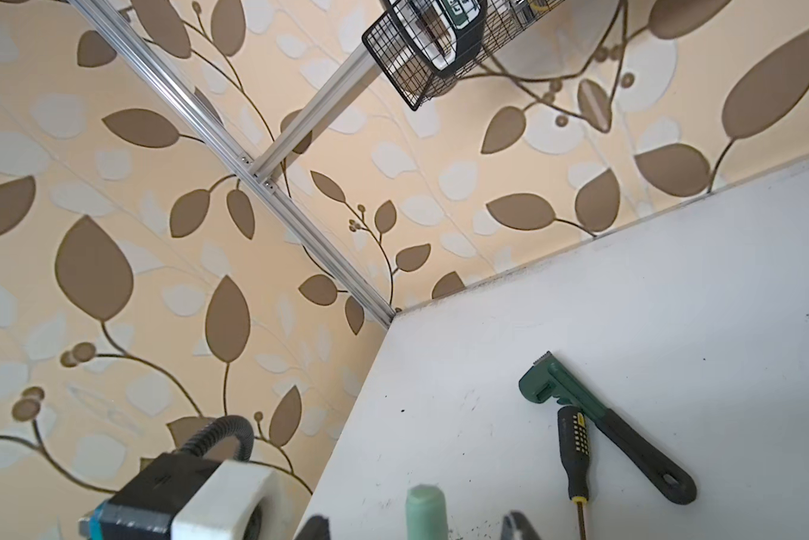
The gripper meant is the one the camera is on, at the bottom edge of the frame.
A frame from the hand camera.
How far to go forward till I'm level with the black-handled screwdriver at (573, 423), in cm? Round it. 26 cm more.
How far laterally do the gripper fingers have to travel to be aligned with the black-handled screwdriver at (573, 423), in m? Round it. For the black-handled screwdriver at (573, 423): 0.17 m right.
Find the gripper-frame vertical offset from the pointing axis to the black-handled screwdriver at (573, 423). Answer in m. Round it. Move 0.20 m down.
